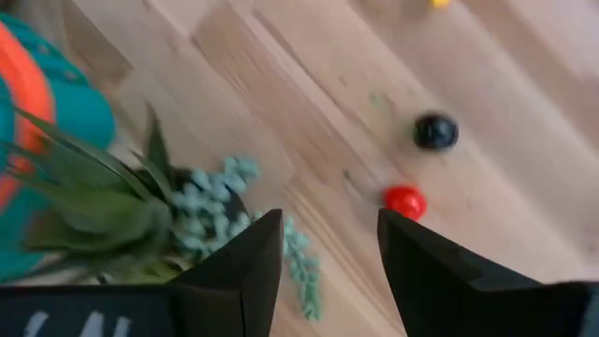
[request] If you crop this photo from the bottom edge upward, is the dark berry the last of the two to be cut away, compared with the red ball?
A) yes
B) no
[reply] A) yes
[request] If the camera rolled a half turn around its lens axis, which side of the image would the red ball be on, right or left?
A) left
B) right
[reply] A) left
[request] After a quarter turn to the right, which edge would the dark berry be closer to, the bottom or top?
A) top
B) bottom
[reply] B) bottom
